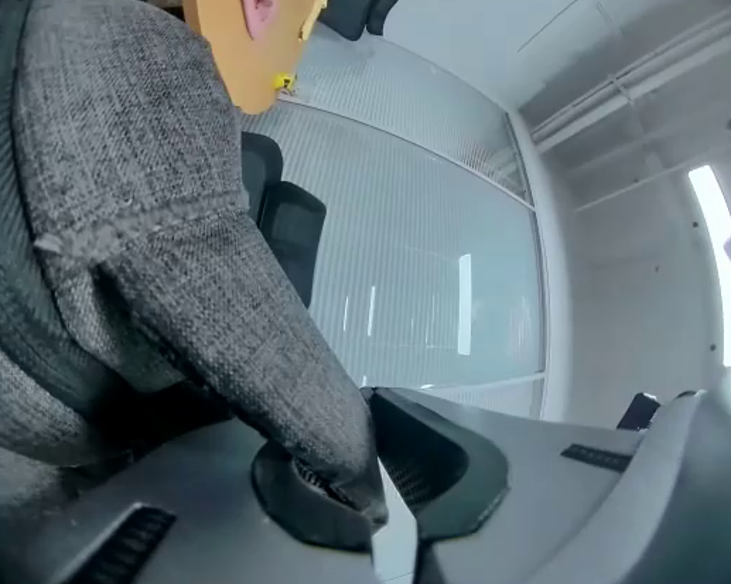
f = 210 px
* **the spot at <386, 88> depth:** 842 mm.
* **deeper of the spot at <321, 239> and the spot at <509, 389>:** The spot at <509, 389>.
* **farther from lens, the spot at <499, 147> or the spot at <400, 378>:** The spot at <499, 147>.
